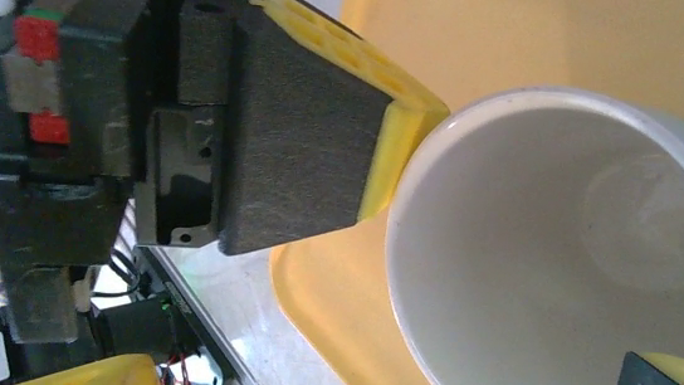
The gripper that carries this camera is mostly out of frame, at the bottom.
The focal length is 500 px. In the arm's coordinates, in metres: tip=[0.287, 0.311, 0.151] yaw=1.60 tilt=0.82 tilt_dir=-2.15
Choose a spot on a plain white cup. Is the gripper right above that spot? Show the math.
Plain white cup: pixel (572, 229)
Going straight down, the gripper lands at: (602, 277)
Gap right in the picture ≈ -0.009 m
Gap up in the picture ≈ 0.017 m
Picture right, in the arm's axes = (cos(yaw), sin(yaw)) = (cos(1.60), sin(1.60)) = (-0.029, 1.000)
Picture up, in the arm's axes = (-sin(yaw), cos(yaw)) = (-1.000, -0.029)
Move = gap right × picture right + gap up × picture up = -0.009 × (-0.029, 1.000) + 0.017 × (-1.000, -0.029) = (-0.017, -0.009) m
New position = tip + move = (0.287, 0.311) + (-0.017, -0.009) = (0.270, 0.302) m
Length of the move = √((-0.017)² + (-0.009)²) = 0.019 m
Lined up (within 0.02 m)? 0.019 < 0.02, so yes
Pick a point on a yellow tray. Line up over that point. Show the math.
Yellow tray: pixel (648, 3)
Going straight down, the gripper lands at: (602, 277)
Gap right in the picture ≈ 0.013 m
Gap up in the picture ≈ 0.101 m
Picture right, in the arm's axes = (cos(yaw), sin(yaw)) = (cos(1.60), sin(1.60)) = (-0.029, 1.000)
Picture up, in the arm's axes = (-sin(yaw), cos(yaw)) = (-1.000, -0.029)
Move = gap right × picture right + gap up × picture up = 0.013 × (-0.029, 1.000) + 0.101 × (-1.000, -0.029) = (-0.101, 0.010) m
New position = tip + move = (0.287, 0.311) + (-0.101, 0.010) = (0.186, 0.321) m
Length of the move = √((-0.101)² + 0.010²) = 0.101 m
Lined up already (within 0.02 m)? 0.101 ≥ 0.02, so no
